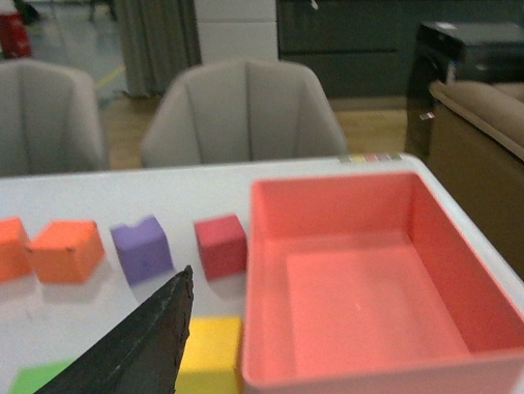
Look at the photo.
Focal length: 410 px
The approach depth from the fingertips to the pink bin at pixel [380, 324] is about 26.7 centimeters.
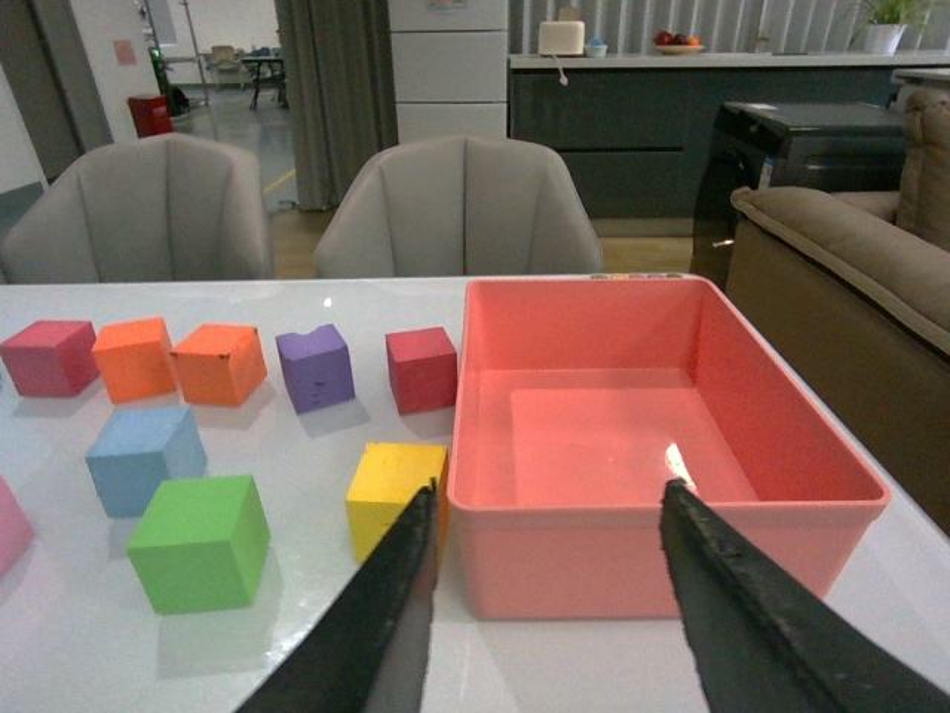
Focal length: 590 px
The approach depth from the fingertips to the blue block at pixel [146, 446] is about 27.1 centimeters.
